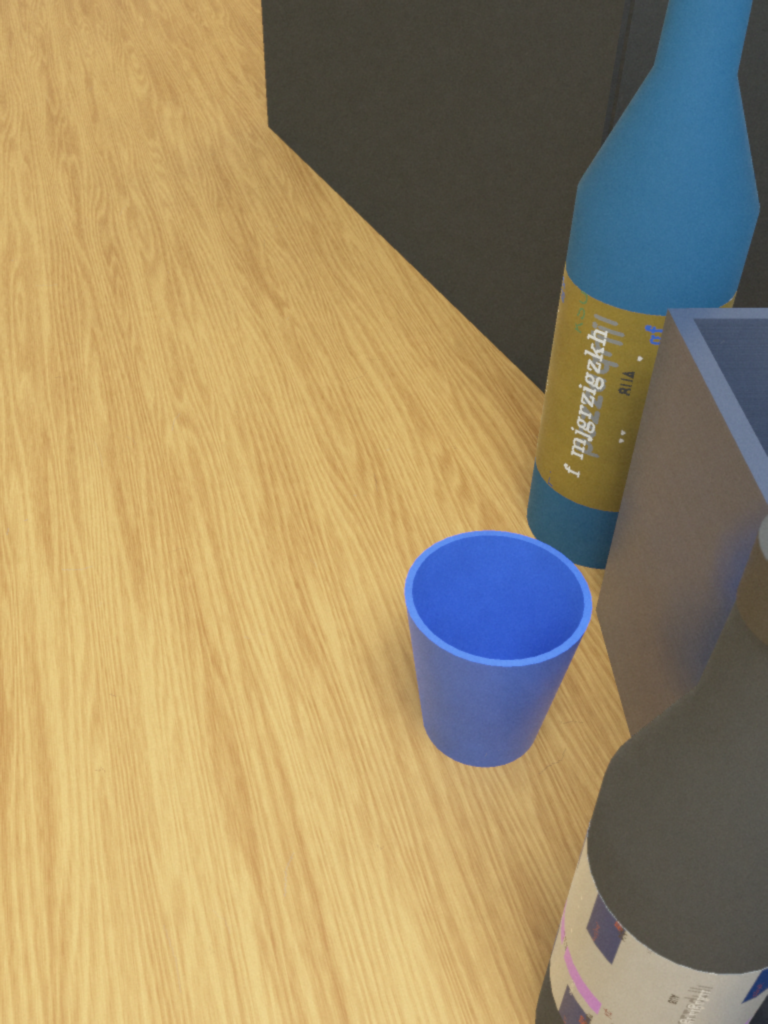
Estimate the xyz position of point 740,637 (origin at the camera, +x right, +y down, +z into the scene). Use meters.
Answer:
(0.073, 0.026, 0.202)

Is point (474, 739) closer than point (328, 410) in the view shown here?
Yes

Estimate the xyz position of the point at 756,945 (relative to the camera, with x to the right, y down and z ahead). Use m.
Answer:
(0.088, 0.103, 0.234)

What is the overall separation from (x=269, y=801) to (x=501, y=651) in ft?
0.399

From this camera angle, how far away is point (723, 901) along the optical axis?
0.227 metres

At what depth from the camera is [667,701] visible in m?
0.387

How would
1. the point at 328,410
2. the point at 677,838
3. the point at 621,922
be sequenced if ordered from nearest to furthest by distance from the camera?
the point at 677,838 < the point at 621,922 < the point at 328,410

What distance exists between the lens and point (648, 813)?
0.235 meters

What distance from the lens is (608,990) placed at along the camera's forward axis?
273mm

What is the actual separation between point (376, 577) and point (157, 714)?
0.131m

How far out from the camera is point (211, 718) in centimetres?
43.9

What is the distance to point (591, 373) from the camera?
44.6cm

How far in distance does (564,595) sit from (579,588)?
0.013 metres

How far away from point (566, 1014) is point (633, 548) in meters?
0.194

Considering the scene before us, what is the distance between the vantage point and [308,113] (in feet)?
2.841

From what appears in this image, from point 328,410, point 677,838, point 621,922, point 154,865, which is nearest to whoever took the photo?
point 677,838

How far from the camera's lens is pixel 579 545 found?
0.508 m

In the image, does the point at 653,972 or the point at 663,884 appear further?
the point at 653,972

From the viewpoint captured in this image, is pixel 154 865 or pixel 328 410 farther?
pixel 328 410

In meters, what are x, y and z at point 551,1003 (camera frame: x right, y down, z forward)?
(0.054, 0.157, 0.316)

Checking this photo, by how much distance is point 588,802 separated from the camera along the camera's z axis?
0.411m

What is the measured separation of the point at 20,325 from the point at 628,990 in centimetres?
58.4

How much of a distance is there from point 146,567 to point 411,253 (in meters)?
0.364
